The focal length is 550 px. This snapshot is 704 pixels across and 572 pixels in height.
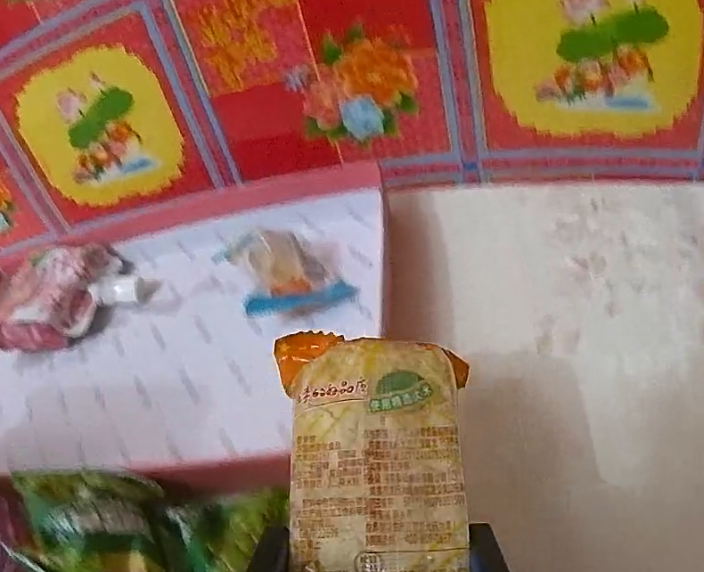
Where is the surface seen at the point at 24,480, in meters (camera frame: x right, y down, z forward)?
(-0.118, 0.062, 0.160)

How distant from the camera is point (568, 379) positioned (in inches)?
7.80

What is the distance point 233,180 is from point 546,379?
228mm

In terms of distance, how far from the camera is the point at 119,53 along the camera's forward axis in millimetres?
278

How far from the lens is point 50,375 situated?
0.276m

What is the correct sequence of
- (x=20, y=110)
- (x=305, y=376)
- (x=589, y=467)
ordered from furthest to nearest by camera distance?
(x=20, y=110) → (x=589, y=467) → (x=305, y=376)

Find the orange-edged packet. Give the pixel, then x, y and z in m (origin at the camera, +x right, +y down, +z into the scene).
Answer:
(380, 514), at (0.006, 0.046, 0.103)

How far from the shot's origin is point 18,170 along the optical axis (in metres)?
0.336

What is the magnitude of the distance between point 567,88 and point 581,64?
1.7 cm

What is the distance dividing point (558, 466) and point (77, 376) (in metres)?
0.242

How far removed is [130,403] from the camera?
9.57 inches

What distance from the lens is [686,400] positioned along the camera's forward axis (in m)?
0.176

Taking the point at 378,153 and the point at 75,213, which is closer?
the point at 378,153

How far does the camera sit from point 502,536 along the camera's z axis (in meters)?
0.160

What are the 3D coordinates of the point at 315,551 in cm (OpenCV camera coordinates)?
(-0.8, 5.3, 10.1)

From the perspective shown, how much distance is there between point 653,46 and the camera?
0.768ft

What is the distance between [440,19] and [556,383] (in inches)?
7.31

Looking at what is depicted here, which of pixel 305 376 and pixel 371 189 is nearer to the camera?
pixel 305 376
